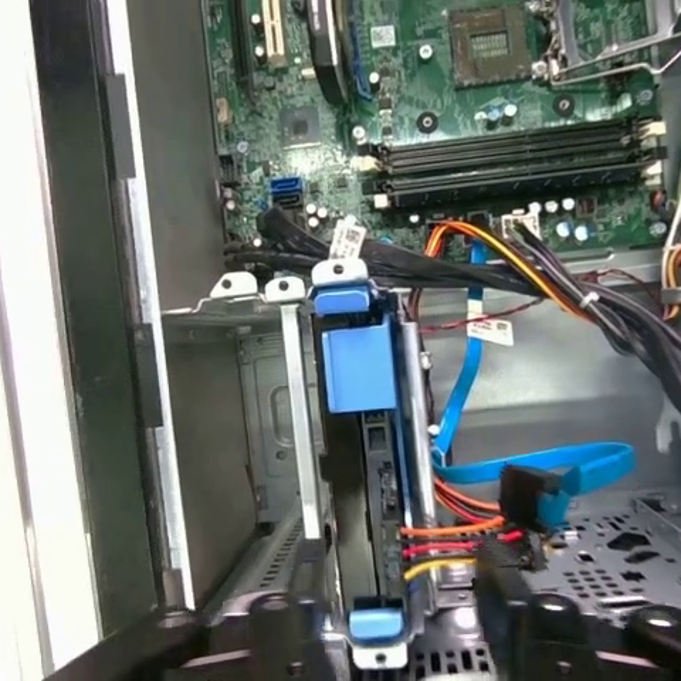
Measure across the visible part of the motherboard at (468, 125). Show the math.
True size ≈ 23.9 cm
Edges: (216, 125), (661, 125)
Apparent size = 661 - 216 = 445 px
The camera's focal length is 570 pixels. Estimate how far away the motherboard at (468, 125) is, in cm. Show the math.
Depth = focal length × true size / apparent size = 570 × 23.9 / 445 = 30.6 cm
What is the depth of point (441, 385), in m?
0.332
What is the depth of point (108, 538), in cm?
16.6
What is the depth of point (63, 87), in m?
0.164
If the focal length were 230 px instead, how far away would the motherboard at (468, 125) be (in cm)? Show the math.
Depth = focal length × true size / apparent size = 230 × 23.9 / 445 = 12.4 cm
